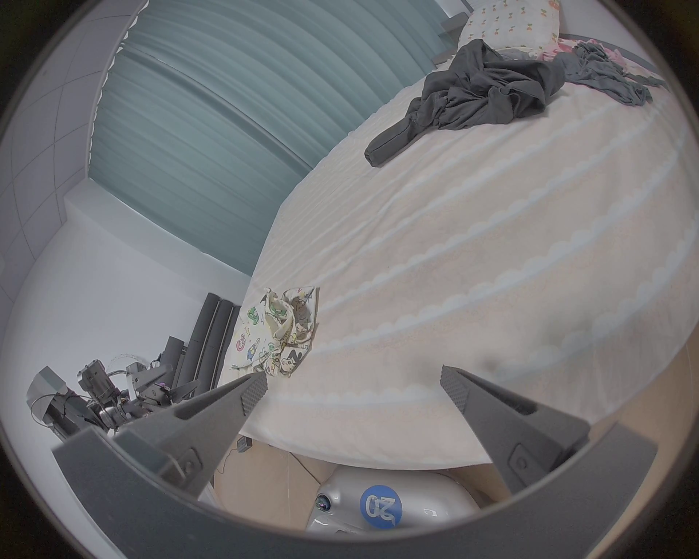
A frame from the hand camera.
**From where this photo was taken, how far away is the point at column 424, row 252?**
23.1 cm

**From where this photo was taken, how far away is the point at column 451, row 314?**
17.1 cm

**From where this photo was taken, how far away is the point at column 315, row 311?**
33.9 cm

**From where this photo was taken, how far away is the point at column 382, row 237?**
30.6 cm

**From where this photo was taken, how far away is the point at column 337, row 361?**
24.7 cm

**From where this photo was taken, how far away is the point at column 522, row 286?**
13.0 cm

